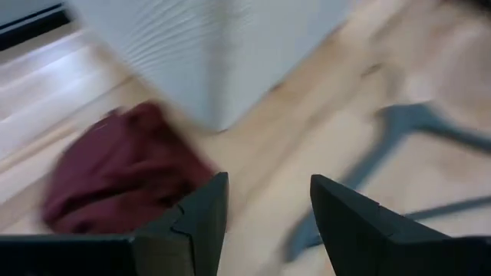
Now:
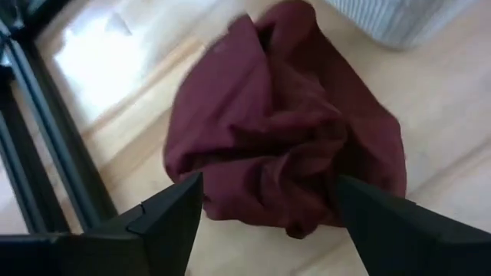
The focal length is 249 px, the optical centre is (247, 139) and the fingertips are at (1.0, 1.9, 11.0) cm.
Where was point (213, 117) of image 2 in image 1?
[93, 171]
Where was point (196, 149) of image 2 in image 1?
[78, 194]
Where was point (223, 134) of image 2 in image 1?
[100, 181]
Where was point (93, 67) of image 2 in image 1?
out of view
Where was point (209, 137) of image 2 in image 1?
[89, 184]
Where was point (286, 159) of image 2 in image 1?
[143, 191]
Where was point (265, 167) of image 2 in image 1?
[130, 197]
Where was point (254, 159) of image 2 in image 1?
[122, 194]
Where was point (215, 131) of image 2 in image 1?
[94, 180]
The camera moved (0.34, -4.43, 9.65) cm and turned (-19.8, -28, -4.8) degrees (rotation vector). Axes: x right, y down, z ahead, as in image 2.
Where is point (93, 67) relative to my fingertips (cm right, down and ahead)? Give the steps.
Match in image 1: out of view, so can't triangulate
Estimated depth ≈ 26.3 cm
Right of the camera ≈ -16.5 cm
Down from the camera ≈ -7.7 cm
Offset = (right, down, depth) - fingertips = (-16.5, -7.7, 26.3) - (1.0, 1.9, 11.0) = (-17.5, -9.6, 15.3) cm
Between the fingers? no
